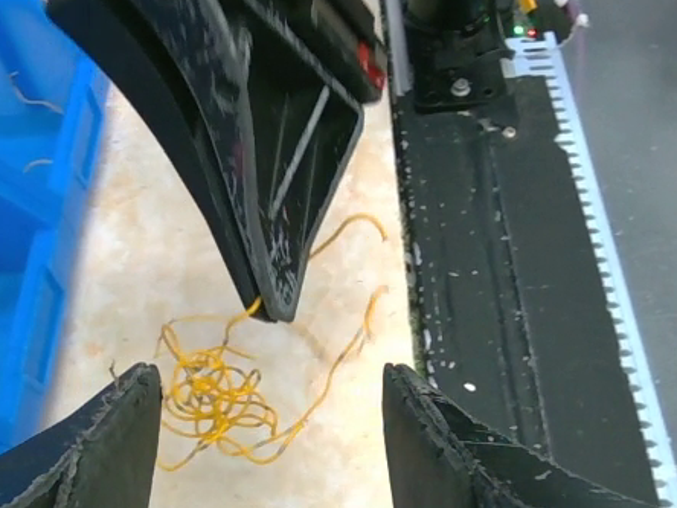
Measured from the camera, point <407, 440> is 12 cm away.
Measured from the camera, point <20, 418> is 34 cm away.
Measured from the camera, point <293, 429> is 39 cm away.
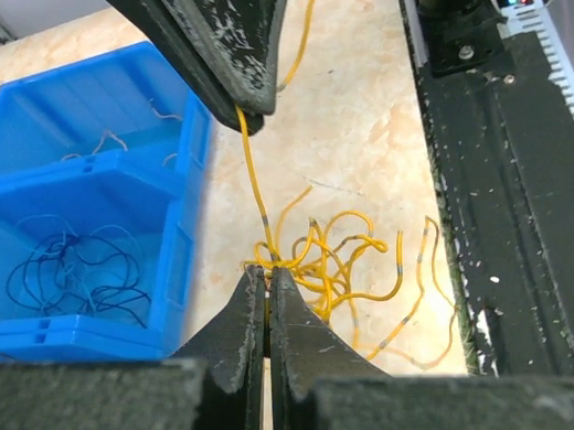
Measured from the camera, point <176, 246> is 42 cm away.
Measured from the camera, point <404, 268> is 40 cm away.
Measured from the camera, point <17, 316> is 49 cm away.
